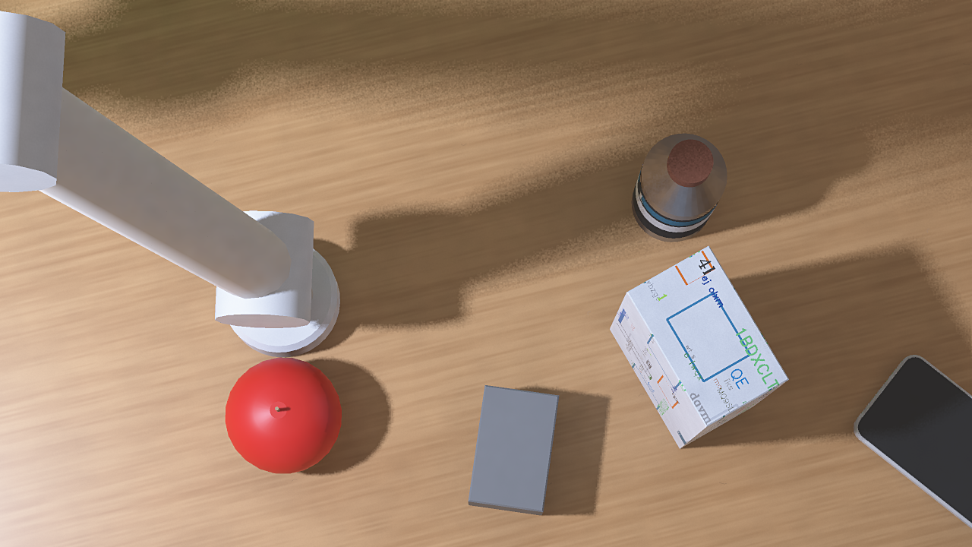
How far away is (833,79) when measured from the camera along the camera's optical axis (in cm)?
145.1

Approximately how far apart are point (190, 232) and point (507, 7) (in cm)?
45.0

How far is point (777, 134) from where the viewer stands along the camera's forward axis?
144.3 cm

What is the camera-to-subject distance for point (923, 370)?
1405 mm

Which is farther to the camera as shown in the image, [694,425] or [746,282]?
[746,282]

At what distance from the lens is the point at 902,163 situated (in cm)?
144.0

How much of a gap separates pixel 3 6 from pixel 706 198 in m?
0.548

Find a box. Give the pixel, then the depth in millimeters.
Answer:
[695,347], 1248 millimeters

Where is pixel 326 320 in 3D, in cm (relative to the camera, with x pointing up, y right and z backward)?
(-3.4, -11.3, -138.4)

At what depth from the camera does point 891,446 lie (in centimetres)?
139.6

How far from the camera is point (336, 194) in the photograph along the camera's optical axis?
1434 millimetres

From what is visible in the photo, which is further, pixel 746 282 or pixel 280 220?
pixel 746 282

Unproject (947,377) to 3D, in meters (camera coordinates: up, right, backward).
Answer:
(-0.075, 0.332, -1.405)

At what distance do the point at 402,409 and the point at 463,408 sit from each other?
0.044m

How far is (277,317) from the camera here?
1268 millimetres

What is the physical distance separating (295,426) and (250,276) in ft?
0.529

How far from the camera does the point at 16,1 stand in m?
1.459
